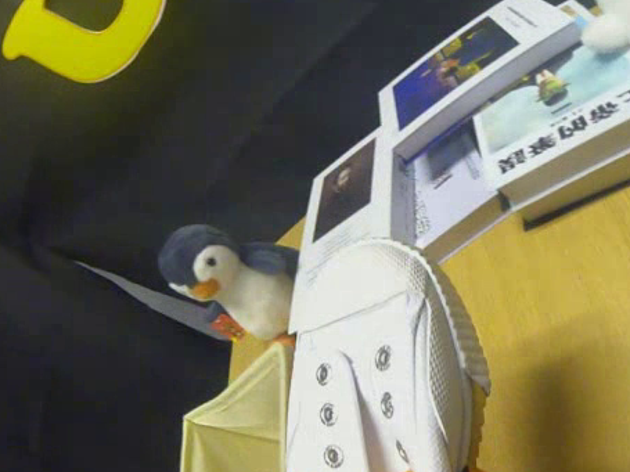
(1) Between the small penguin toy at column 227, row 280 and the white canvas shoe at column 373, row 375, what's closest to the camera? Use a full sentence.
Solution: In this photo, of the small penguin toy at column 227, row 280 and the white canvas shoe at column 373, row 375, the one closer to the camera is the white canvas shoe.
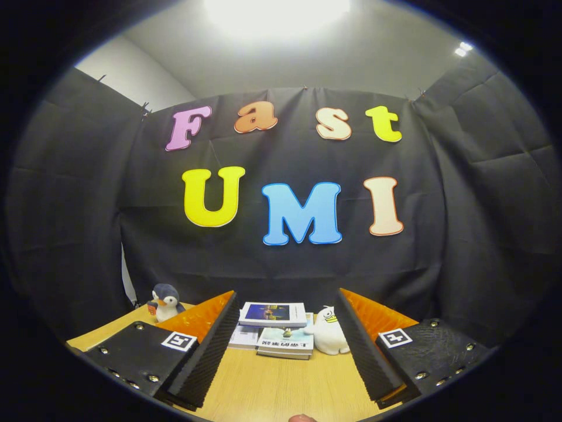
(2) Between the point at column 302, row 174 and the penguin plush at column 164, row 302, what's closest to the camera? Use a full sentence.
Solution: In this photo, of the point at column 302, row 174 and the penguin plush at column 164, row 302, the one closer to the camera is the penguin plush at column 164, row 302.
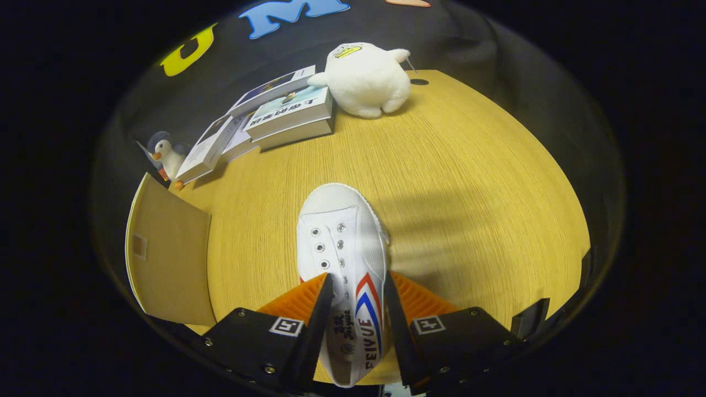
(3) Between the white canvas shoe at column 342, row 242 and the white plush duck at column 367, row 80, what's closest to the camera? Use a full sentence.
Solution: In this photo, of the white canvas shoe at column 342, row 242 and the white plush duck at column 367, row 80, the one closer to the camera is the white canvas shoe.
